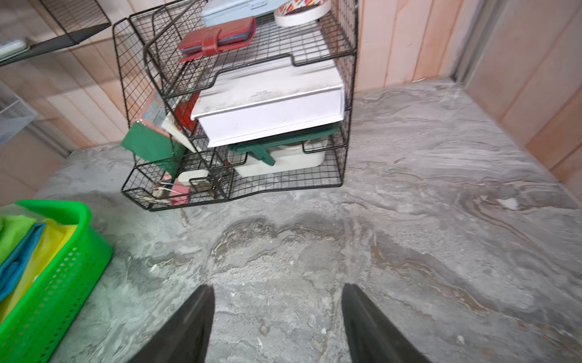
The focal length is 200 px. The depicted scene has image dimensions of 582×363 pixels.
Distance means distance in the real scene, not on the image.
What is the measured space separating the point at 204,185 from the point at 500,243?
471mm

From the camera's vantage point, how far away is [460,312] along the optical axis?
0.23 metres

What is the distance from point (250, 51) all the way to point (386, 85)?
400 millimetres

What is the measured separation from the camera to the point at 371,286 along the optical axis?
0.882 ft

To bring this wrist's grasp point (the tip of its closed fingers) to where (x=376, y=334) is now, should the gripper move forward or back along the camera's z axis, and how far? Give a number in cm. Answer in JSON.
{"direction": "back", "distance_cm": 3.4}

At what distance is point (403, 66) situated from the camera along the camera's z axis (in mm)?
508

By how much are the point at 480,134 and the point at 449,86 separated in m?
0.16

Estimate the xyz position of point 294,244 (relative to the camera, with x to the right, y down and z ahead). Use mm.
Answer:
(19, 96, 327)

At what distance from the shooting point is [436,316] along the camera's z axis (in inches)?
9.32

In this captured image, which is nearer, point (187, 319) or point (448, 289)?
point (187, 319)

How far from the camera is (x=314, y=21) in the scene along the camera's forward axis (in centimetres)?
31.9

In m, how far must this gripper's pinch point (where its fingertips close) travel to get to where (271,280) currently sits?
0.23

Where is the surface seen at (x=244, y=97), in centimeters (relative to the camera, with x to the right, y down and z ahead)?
(-4.5, -9.2, 24.3)

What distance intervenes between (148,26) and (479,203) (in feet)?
2.32

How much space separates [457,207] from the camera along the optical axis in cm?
30.5

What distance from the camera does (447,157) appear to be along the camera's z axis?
361 mm

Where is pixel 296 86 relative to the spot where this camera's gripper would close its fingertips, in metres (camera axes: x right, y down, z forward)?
(0.015, -0.150, 0.138)

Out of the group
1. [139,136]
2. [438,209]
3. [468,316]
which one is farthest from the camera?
[139,136]

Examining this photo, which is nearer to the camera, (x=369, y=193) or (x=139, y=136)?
(x=369, y=193)

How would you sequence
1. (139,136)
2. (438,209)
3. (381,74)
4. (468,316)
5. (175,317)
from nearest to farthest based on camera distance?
1. (175,317)
2. (468,316)
3. (438,209)
4. (139,136)
5. (381,74)

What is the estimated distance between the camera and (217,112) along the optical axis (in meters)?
0.24

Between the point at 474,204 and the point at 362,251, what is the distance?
18.0 centimetres

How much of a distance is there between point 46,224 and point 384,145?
0.60 meters

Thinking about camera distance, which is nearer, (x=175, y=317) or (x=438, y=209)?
(x=175, y=317)

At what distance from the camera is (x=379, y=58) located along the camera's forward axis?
499mm

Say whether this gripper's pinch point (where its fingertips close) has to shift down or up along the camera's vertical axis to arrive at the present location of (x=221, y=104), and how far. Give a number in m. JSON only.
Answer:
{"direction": "up", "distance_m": 0.135}

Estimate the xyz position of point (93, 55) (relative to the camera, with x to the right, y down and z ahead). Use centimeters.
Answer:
(-47.1, -29.0, 50.5)
